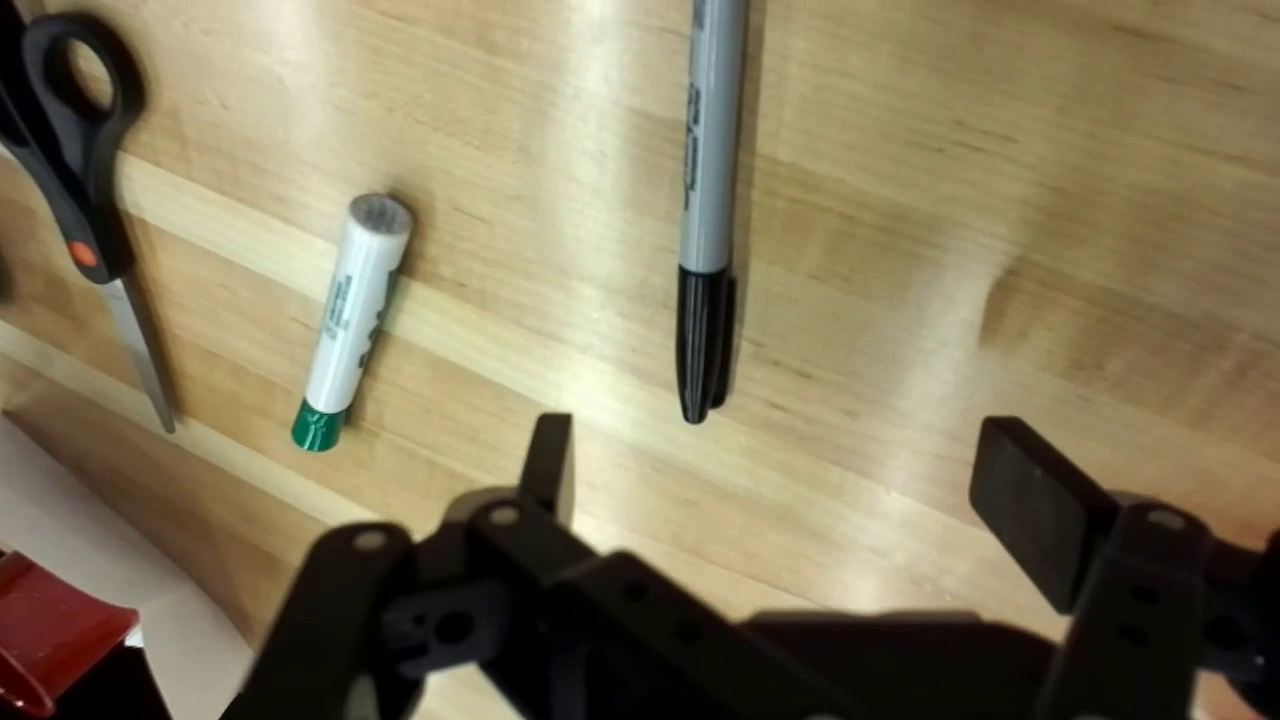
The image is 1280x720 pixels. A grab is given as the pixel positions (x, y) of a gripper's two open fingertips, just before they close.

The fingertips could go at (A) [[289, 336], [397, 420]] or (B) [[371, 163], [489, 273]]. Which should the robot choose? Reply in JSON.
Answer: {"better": "A", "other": "slips"}

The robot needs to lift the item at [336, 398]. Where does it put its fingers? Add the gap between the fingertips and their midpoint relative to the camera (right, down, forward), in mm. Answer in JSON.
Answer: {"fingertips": [[314, 303], [402, 365]], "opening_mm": 37, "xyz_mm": [-98, -9, 256]}

